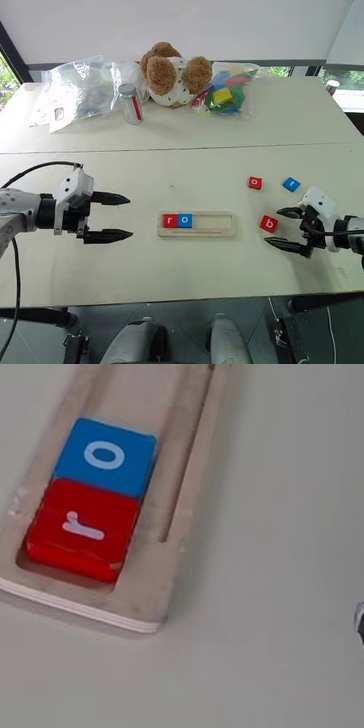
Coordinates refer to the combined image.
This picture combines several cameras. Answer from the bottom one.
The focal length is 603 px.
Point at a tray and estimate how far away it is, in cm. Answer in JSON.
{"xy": [195, 381], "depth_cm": 24.4}
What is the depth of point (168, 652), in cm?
18.0
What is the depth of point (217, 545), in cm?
20.4
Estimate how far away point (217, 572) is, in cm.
19.8
